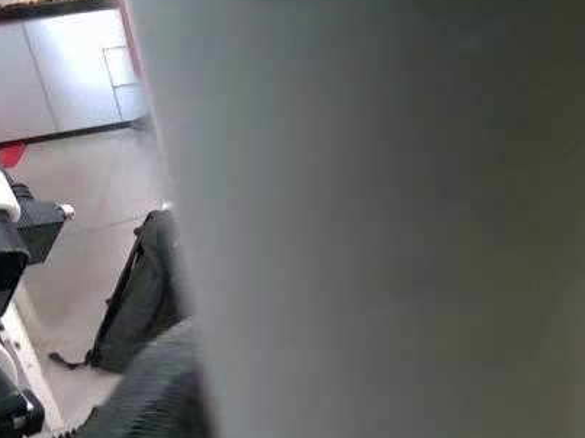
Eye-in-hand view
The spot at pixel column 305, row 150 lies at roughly 3.8 centimeters from the camera.
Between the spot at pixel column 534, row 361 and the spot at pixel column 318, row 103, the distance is 2.3 centimeters.
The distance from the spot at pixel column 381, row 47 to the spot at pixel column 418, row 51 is 0.2 centimeters.
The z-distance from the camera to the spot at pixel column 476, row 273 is 3.8 centimeters.
